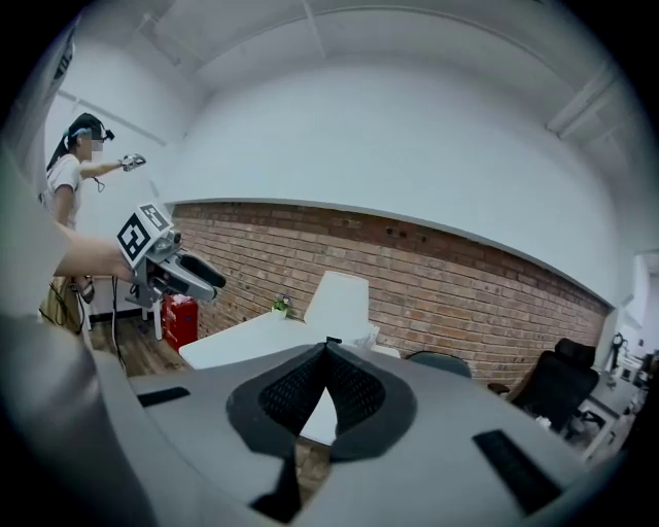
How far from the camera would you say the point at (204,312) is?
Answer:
Depth: 111.1 centimetres.
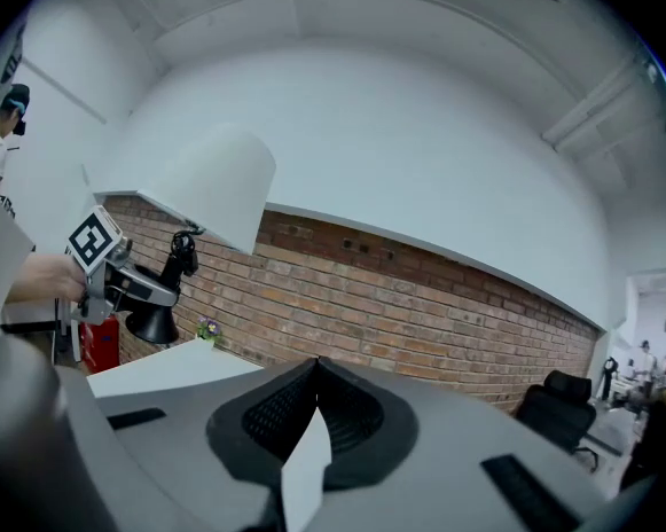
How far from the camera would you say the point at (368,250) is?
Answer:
Depth: 72.5 centimetres.
